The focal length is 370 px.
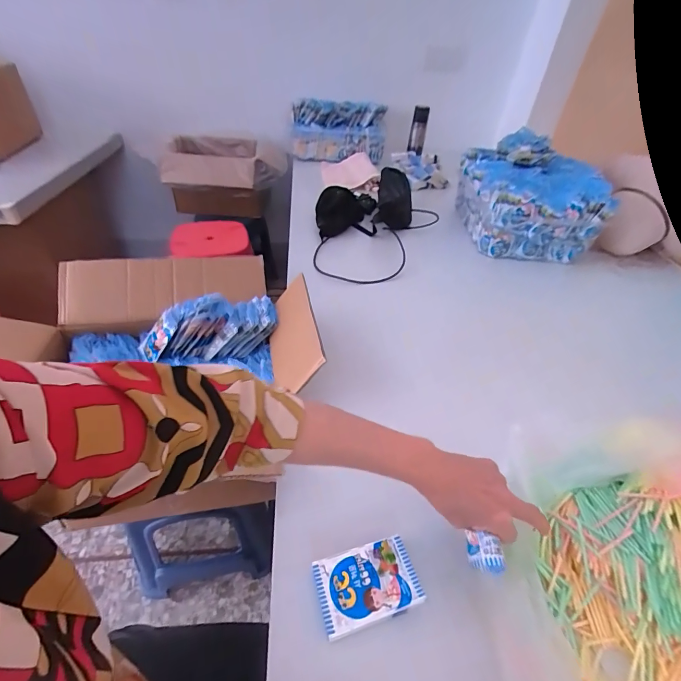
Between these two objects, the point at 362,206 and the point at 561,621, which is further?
the point at 362,206

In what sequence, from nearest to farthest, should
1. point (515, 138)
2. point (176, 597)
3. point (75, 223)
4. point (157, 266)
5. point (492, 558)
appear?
1. point (492, 558)
2. point (157, 266)
3. point (176, 597)
4. point (515, 138)
5. point (75, 223)

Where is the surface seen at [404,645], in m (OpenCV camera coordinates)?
(0.064, 0.304, 0.366)

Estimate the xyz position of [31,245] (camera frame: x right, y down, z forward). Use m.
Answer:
(-1.113, -0.340, 1.322)

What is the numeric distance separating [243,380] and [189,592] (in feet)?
3.032

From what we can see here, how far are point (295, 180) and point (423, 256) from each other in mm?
670

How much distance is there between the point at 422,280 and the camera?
0.996m

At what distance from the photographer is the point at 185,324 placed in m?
0.649

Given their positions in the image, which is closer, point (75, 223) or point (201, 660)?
point (201, 660)

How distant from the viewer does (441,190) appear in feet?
4.782

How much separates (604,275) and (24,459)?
1273mm

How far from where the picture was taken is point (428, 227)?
1.107 m

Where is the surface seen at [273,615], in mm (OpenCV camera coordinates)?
(-71, 292, 391)

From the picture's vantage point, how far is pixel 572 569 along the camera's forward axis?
42.5cm

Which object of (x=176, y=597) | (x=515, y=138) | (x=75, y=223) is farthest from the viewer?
(x=75, y=223)

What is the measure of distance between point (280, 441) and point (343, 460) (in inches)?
3.13

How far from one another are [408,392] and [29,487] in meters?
0.751

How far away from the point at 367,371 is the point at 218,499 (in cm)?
40.7

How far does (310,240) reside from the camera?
1.032 metres

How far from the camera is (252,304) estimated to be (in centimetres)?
71.1

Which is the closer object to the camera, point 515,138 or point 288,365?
point 288,365

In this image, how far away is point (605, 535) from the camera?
0.428 metres

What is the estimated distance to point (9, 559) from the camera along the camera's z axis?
179 millimetres
